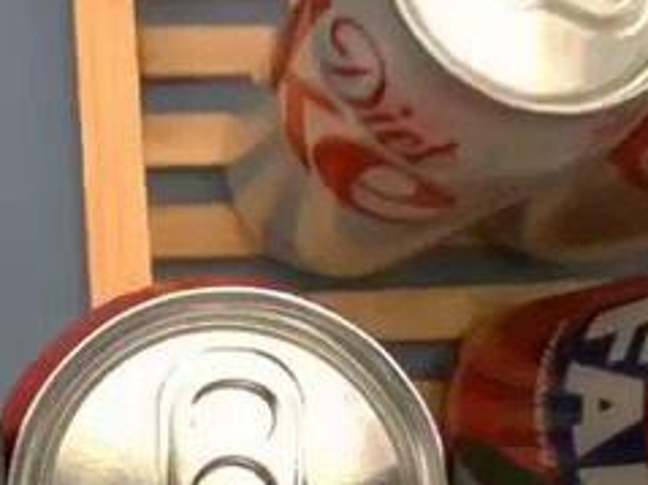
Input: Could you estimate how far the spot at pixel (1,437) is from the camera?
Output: 3.5 in
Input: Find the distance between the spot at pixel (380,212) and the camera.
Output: 7.0 in
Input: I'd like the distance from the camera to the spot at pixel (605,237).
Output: 9.2 in
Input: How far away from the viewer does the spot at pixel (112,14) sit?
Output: 10.0 in
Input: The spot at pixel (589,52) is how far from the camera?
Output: 5.8 in
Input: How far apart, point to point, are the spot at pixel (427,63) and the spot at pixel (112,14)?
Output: 5.6 in
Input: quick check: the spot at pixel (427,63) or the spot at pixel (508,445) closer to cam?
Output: The spot at pixel (427,63)
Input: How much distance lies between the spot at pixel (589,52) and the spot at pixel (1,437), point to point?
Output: 4.2 in
